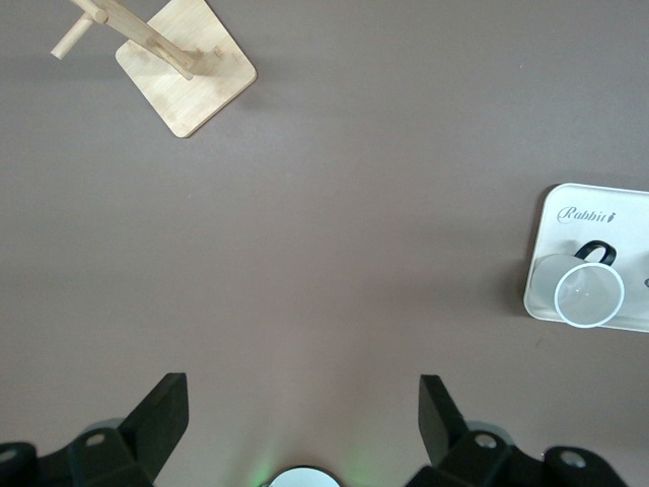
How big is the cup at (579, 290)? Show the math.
True size ≈ 10.9 cm
Edge pixels: (567, 254), (592, 326)
Size in the image = √((592 − 567)² + (326 − 254)²) = 76 px
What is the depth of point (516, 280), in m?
0.64
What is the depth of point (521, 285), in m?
0.64
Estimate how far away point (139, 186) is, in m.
0.64
